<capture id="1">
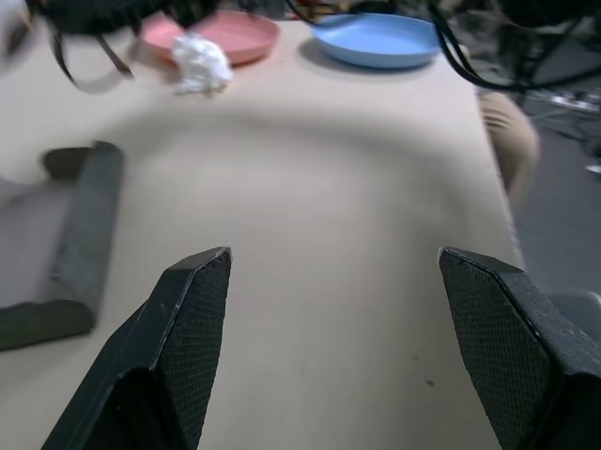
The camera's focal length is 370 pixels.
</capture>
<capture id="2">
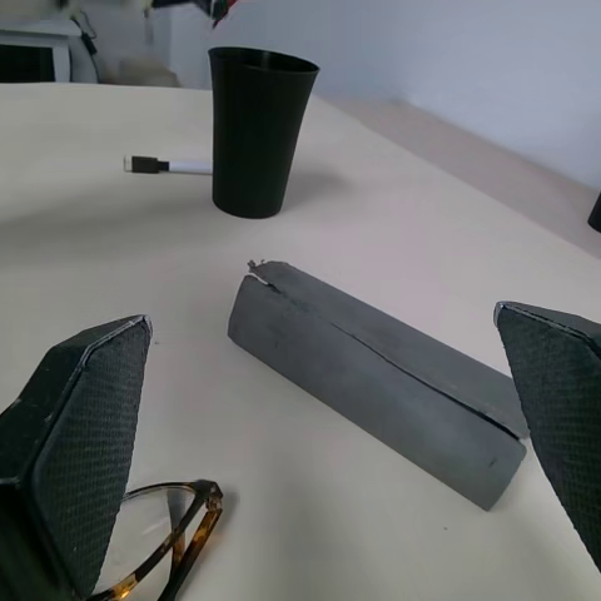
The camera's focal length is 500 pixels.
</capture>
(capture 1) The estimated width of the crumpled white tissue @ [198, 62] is 2.4 inches.
